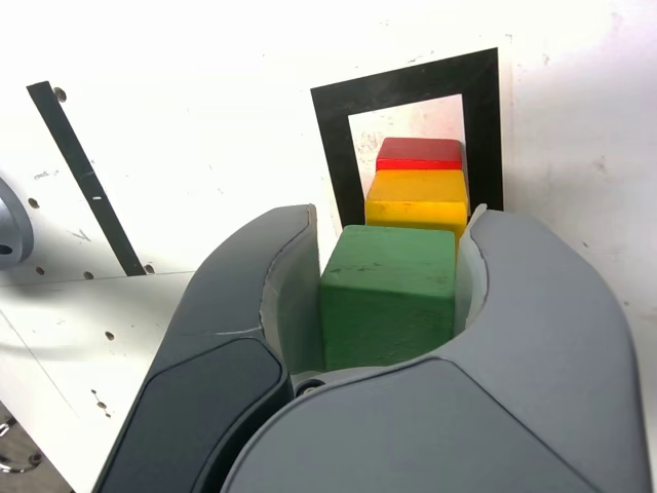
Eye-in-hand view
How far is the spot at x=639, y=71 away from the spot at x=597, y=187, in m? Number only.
0.057
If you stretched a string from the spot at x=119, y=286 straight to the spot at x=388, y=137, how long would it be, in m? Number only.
0.255
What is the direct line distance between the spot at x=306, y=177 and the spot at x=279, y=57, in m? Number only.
0.070
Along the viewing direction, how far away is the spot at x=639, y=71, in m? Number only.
0.186
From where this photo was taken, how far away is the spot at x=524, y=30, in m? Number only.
0.188
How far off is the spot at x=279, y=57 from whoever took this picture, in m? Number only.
0.219
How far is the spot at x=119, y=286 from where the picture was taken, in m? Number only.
0.336
